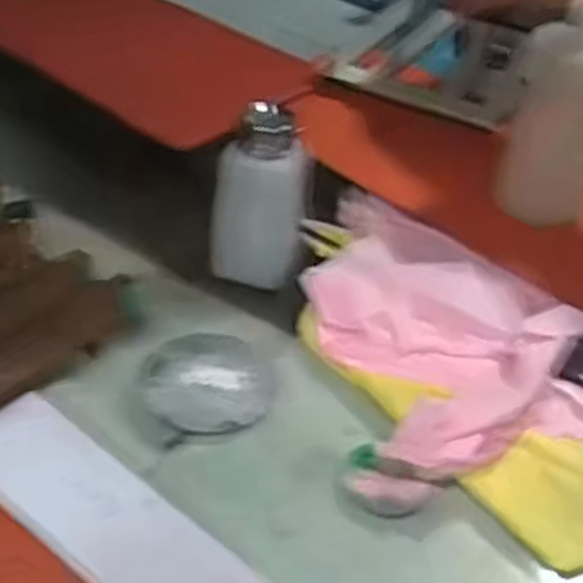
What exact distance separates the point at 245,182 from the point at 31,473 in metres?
0.234

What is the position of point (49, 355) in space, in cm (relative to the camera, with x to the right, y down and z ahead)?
(-14.8, 3.9, 54.4)

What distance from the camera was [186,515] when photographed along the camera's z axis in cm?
49.0

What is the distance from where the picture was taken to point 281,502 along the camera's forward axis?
0.503 metres

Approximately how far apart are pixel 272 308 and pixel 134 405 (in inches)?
5.04

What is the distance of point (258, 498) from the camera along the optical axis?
50.4 cm

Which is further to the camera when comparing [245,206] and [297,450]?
[245,206]

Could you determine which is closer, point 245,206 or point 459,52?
point 245,206

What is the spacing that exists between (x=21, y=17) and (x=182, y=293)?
0.455 m

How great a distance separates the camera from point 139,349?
584 millimetres

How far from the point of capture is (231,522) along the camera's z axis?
0.490m

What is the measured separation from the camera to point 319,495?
1.666ft

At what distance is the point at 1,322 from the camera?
20.58 inches

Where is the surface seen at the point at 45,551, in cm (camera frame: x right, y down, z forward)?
(-12.7, 13.4, 46.1)

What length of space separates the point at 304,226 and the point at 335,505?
23.5cm

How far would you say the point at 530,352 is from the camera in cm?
56.1

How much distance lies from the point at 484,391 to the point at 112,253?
11.72 inches

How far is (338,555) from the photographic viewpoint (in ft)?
1.567

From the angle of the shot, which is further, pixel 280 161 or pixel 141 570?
pixel 280 161

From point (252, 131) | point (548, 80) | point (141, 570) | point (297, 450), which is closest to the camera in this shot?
point (141, 570)

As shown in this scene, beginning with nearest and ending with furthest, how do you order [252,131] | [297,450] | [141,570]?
[141,570]
[297,450]
[252,131]

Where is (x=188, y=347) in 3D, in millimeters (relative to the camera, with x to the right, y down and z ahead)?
(-69, 37, 594)

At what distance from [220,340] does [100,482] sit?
0.455ft
